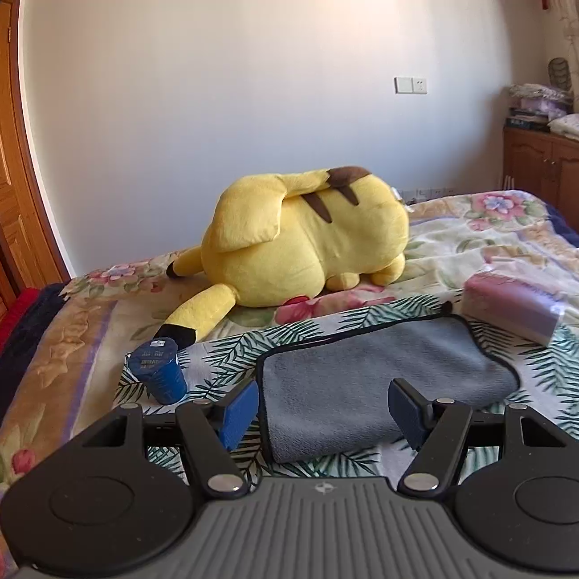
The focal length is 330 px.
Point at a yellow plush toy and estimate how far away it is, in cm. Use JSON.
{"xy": [304, 240], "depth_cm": 54.8}
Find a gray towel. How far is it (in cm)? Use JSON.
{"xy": [380, 379], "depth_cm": 37.5}
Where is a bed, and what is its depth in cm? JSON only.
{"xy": [55, 356], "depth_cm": 43.9}
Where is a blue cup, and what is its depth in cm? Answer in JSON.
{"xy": [158, 369], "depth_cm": 34.2}
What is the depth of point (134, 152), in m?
1.221
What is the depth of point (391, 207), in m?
0.561
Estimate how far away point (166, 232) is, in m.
1.468
